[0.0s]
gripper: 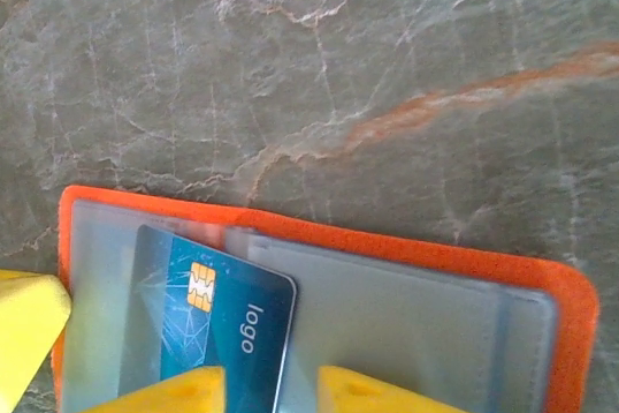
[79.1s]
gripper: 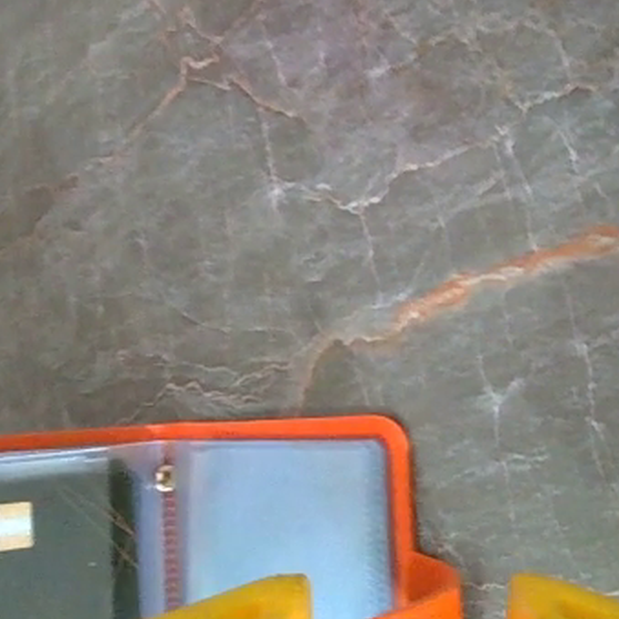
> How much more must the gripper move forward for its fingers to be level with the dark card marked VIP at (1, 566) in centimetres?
5.8 cm.
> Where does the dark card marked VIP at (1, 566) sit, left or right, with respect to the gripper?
Left.
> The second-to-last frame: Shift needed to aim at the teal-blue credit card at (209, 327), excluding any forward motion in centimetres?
1.5 cm to the left; 0.0 cm up.
